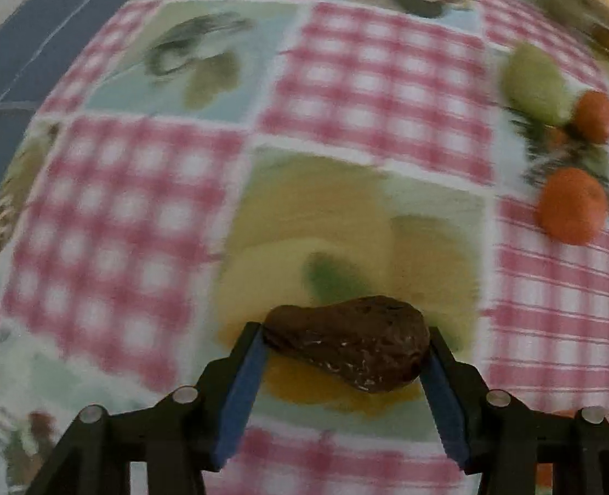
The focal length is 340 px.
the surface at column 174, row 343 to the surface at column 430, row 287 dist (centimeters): 10.9
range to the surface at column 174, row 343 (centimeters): 12.7
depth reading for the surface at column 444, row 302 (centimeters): 13.1
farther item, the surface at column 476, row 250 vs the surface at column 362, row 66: surface at column 362, row 66
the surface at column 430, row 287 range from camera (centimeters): 13.3
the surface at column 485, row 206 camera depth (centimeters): 14.5
